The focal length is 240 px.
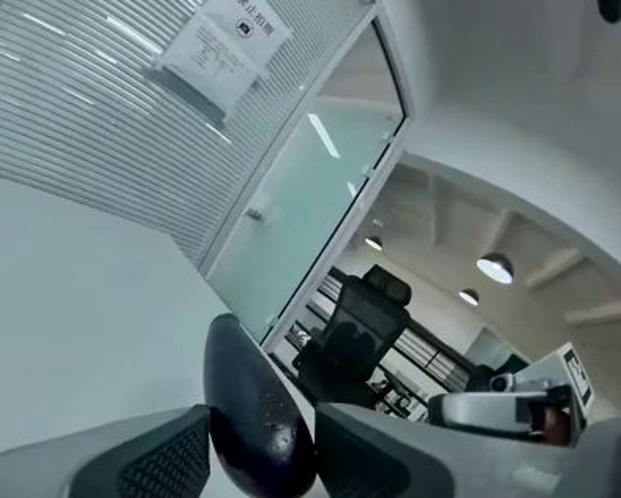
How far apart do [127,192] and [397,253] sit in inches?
230.13

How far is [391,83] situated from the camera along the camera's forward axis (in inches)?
65.35

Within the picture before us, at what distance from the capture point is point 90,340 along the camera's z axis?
0.200 m

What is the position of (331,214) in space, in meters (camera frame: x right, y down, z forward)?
(0.171, -0.289, 2.007)

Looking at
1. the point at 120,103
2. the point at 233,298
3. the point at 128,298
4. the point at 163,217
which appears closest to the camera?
the point at 128,298

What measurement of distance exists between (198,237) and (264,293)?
120.2 centimetres

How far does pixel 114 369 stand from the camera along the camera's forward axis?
19.1cm

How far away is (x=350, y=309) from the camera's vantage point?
161.2 cm

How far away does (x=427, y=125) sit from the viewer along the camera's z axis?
2.024m

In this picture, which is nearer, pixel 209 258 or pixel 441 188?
pixel 209 258

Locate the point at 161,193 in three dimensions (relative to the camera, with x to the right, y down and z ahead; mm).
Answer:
(-543, -226, 788)

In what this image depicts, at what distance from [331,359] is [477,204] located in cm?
419.9

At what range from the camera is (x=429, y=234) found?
18.366 feet

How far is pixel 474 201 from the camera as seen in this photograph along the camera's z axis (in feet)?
13.320

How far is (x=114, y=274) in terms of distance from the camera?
0.357m

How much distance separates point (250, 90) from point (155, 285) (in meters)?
0.851

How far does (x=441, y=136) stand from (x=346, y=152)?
32.80 inches

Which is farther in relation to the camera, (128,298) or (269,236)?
(269,236)

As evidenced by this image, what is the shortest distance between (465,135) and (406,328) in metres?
1.674

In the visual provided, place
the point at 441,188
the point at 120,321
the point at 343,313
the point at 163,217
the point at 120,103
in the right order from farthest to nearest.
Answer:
the point at 441,188 → the point at 343,313 → the point at 163,217 → the point at 120,103 → the point at 120,321

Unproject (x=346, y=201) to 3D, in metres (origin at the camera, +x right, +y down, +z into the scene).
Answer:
(0.297, -0.387, 1.974)

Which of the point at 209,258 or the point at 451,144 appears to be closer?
the point at 209,258

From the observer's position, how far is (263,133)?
101.8 cm
